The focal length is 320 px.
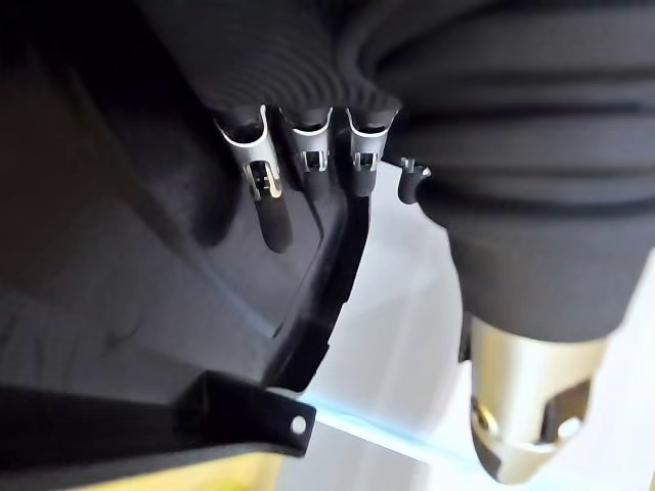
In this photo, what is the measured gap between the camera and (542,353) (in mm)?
73

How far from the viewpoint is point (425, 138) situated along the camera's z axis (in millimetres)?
62

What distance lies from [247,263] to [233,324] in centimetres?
3.3

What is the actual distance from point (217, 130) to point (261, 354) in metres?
0.116

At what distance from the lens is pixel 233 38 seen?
0.067 m

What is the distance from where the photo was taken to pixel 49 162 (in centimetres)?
9.5

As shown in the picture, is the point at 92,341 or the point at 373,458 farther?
the point at 373,458

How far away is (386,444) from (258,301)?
51.3 cm

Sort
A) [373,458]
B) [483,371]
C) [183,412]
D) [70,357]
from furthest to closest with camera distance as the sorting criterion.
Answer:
[373,458], [183,412], [70,357], [483,371]

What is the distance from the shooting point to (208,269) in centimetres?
14.0

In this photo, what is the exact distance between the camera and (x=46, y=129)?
0.094 metres

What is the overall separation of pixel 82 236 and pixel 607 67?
0.136 metres

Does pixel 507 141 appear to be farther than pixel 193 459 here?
No

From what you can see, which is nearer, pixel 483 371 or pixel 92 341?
pixel 483 371

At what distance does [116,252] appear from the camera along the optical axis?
0.114m

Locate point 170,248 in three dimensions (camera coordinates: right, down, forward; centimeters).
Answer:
(-6.4, -0.6, 12.5)

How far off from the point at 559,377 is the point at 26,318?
148 millimetres

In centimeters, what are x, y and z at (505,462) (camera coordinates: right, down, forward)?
(5.0, 5.8, 9.4)

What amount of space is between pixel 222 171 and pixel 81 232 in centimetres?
5.5

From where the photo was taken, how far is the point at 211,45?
7.0 cm

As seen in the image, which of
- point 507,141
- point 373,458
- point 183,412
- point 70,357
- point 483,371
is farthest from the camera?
point 373,458

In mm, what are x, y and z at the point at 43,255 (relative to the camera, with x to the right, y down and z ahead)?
(-88, -3, 97)

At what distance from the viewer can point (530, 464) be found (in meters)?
0.094
